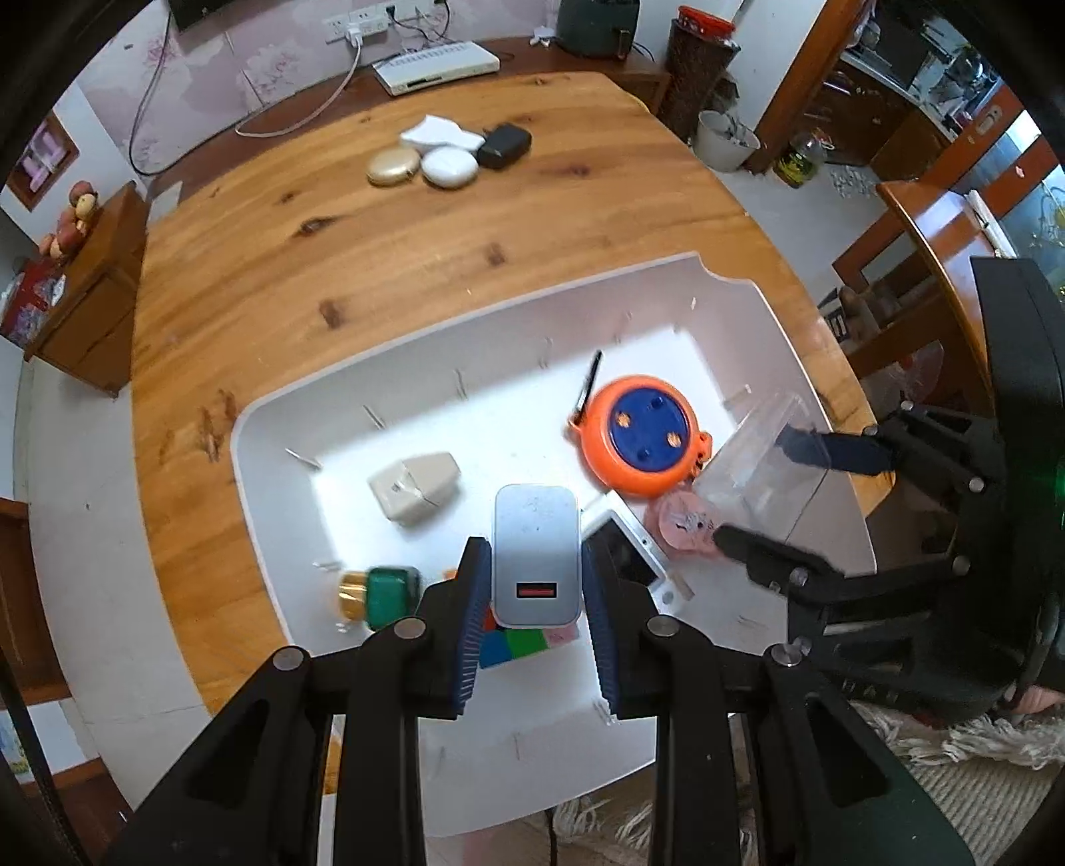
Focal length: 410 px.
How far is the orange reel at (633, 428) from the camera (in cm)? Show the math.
Physical size ≈ 7.6 cm
Edges: (606, 384), (672, 489)
Apparent size = √((672 − 606)² + (489 − 384)²) = 124 px
Depth = focal length × physical size / apparent size = 410 × 7.6 / 124 = 25.1 cm
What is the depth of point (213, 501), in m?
0.236
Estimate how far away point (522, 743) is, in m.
0.213
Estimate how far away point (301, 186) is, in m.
0.308
